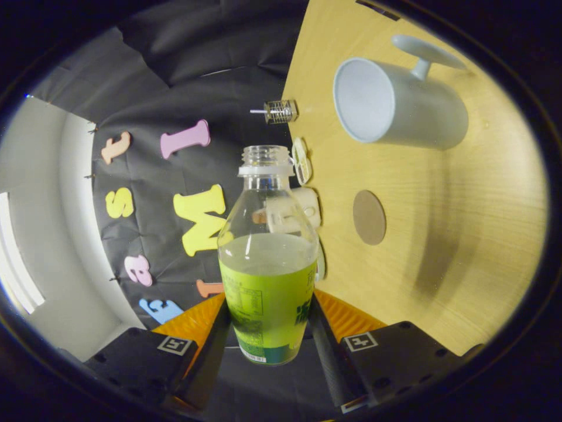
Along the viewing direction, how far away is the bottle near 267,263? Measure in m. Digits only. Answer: 0.094
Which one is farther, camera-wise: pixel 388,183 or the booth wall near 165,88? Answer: booth wall near 165,88
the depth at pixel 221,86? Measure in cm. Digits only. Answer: 71.2
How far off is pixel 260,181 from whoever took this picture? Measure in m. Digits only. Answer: 0.105
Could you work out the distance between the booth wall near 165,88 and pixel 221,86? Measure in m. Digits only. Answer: 0.356
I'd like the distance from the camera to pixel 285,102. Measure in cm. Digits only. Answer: 53.7
